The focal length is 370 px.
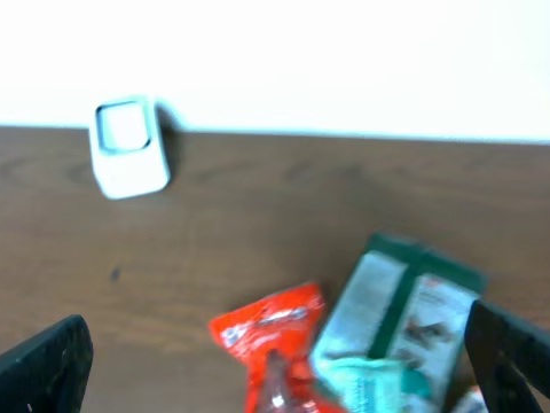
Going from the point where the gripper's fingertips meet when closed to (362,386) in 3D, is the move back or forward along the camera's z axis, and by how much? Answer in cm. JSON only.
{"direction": "forward", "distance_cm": 25.5}

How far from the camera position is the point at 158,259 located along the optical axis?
47.2 cm

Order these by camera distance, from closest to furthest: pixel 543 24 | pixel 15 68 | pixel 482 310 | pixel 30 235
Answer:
pixel 482 310
pixel 543 24
pixel 30 235
pixel 15 68

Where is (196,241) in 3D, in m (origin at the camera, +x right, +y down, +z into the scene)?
(-0.103, 0.046, 0.489)

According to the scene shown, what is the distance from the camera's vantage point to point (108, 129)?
503 millimetres

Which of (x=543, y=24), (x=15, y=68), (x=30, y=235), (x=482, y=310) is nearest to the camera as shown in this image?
(x=482, y=310)

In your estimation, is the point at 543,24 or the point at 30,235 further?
the point at 30,235

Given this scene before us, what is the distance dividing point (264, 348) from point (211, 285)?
126 millimetres

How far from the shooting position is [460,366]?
1.255 ft

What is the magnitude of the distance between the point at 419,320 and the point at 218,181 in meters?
0.325

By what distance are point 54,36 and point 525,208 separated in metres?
0.691

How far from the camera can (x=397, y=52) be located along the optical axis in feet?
1.557

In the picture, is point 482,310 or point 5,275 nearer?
point 482,310

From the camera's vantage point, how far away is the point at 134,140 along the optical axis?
19.61 inches

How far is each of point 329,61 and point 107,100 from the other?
0.313 meters

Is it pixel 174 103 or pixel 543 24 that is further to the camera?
pixel 174 103

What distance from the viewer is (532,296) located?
445mm

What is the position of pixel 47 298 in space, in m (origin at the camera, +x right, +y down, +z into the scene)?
(-0.273, 0.111, 0.439)

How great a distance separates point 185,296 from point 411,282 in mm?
266

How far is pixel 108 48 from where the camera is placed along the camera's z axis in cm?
50.0

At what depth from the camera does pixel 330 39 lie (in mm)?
468

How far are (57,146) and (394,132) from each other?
0.542m

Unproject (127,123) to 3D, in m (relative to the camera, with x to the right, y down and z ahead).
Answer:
(-0.202, -0.114, 0.506)

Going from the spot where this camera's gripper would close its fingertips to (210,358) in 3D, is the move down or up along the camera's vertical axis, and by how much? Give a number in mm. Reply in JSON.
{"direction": "down", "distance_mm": 130}

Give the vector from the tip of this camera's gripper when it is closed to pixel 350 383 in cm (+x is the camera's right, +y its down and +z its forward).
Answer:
(7.3, 13.3, 25.8)

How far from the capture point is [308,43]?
1.555 ft

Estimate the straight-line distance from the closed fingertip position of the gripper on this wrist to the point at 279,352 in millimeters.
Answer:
271
